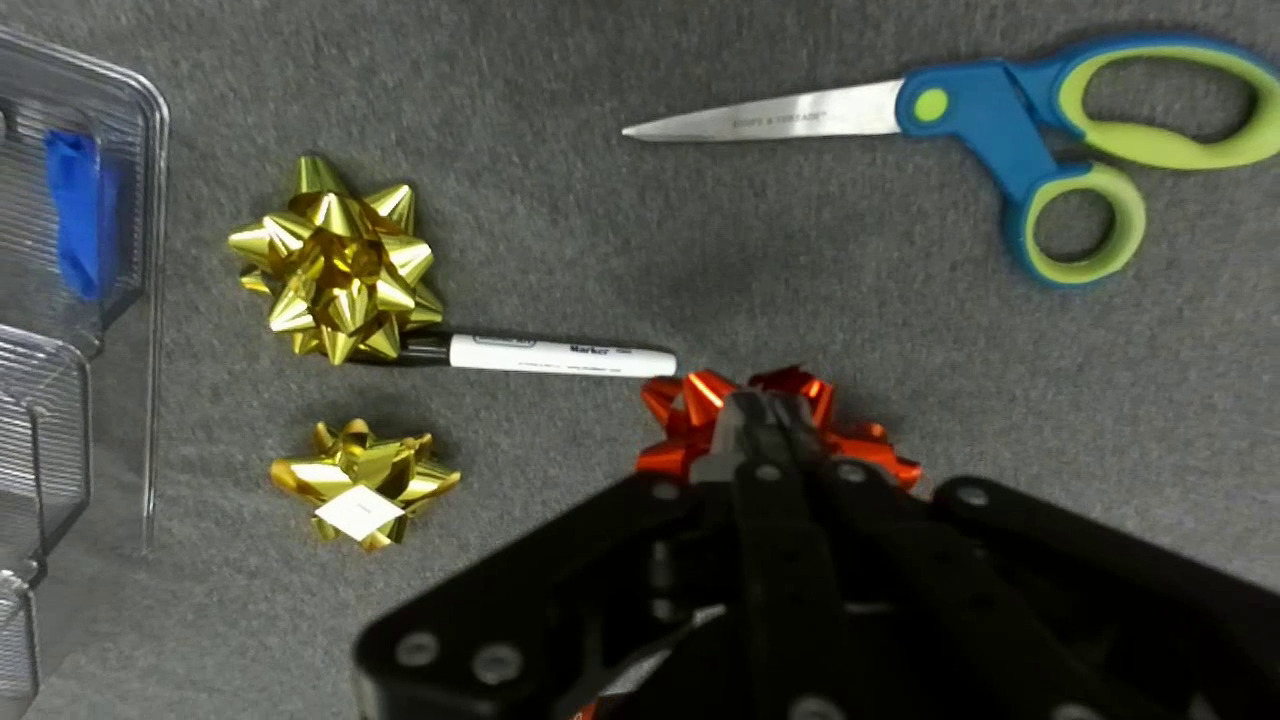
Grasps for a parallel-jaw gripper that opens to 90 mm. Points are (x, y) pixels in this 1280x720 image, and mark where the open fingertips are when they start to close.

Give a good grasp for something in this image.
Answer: [[266, 421], [470, 498]]

